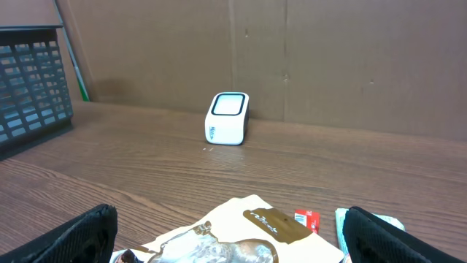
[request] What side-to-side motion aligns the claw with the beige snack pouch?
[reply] 0.6 in right
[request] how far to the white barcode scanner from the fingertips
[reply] 17.1 in
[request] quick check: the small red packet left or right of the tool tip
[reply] Right
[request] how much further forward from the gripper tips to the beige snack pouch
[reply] 5.3 in
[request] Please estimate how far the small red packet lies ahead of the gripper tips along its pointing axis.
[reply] 6.9 in
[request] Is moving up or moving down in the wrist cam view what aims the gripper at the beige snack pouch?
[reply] Down
